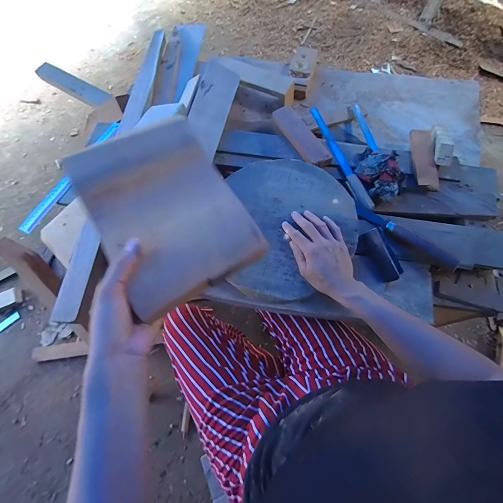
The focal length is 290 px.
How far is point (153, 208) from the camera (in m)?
0.34
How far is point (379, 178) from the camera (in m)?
0.57
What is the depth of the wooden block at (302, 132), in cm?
65.9
